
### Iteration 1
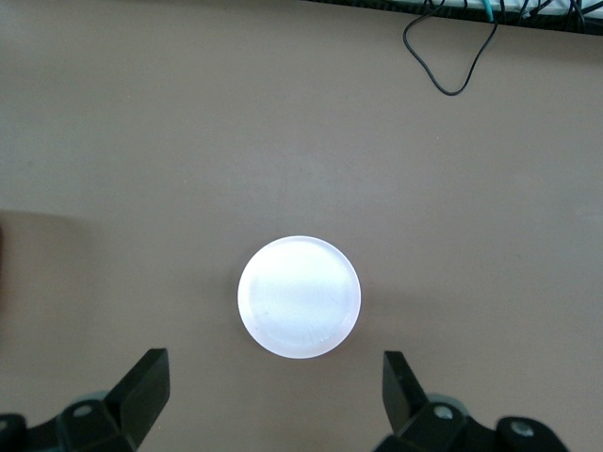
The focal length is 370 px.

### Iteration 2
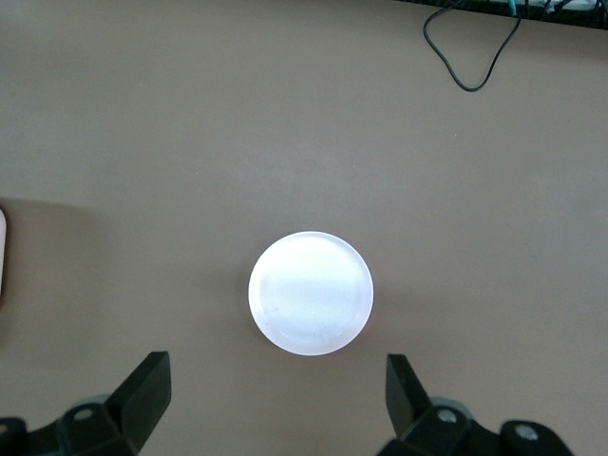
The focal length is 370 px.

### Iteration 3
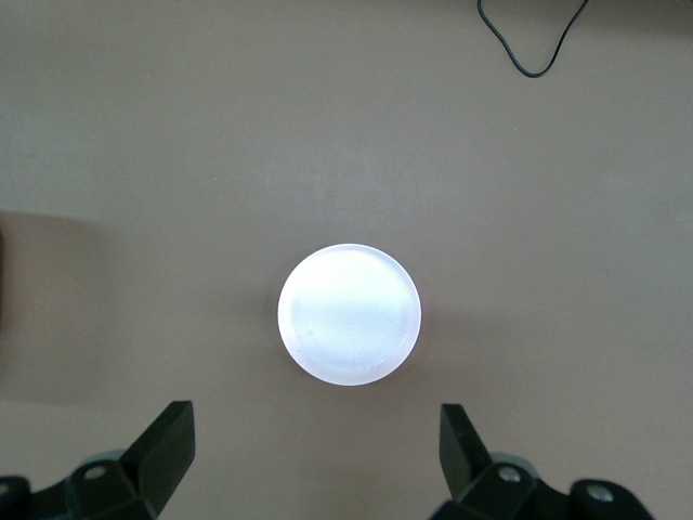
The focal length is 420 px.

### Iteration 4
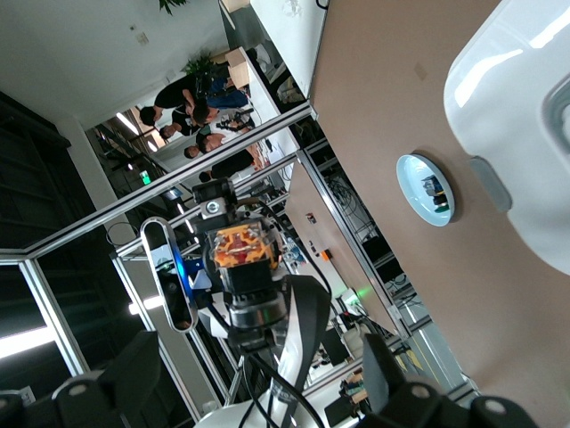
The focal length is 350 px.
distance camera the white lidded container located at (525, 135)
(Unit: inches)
11.3
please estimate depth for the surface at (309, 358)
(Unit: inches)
17.3
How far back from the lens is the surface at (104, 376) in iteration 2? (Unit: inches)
22.5
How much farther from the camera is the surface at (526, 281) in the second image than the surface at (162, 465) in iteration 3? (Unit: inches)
16.9
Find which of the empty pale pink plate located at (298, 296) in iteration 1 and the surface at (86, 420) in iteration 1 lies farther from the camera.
empty pale pink plate located at (298, 296) in iteration 1
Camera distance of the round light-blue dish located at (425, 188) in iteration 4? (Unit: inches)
29.8
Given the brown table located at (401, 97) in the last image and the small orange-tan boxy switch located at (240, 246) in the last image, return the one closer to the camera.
small orange-tan boxy switch
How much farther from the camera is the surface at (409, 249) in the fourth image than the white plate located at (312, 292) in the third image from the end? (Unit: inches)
21.8
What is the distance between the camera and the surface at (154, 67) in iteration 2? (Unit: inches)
22.0
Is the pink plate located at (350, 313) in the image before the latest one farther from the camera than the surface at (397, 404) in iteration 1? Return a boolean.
True
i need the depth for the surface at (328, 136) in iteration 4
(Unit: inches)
51.2
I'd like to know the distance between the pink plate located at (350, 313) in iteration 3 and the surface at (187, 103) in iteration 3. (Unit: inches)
13.8
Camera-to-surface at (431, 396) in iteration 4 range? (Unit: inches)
4.0
